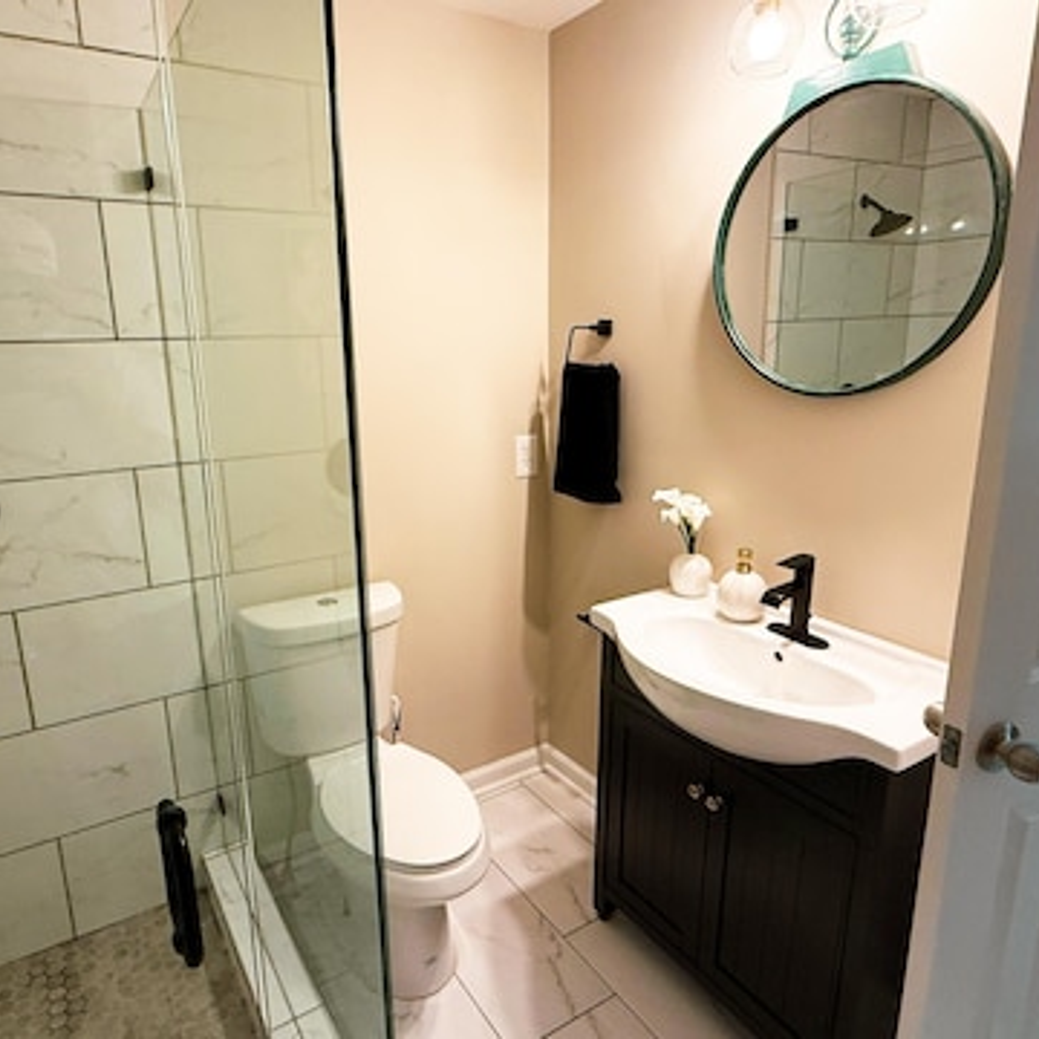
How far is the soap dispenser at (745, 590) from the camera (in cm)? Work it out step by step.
Edge pixels: (742, 548), (742, 623)
Actual size ~ 17.2 cm
Apparent size = 623 - 548 = 75 px
Focal length ~ 700 px
Distance from the camera = focal length * actual size / apparent size = 700 * 17.2 / 75 = 160.5 cm
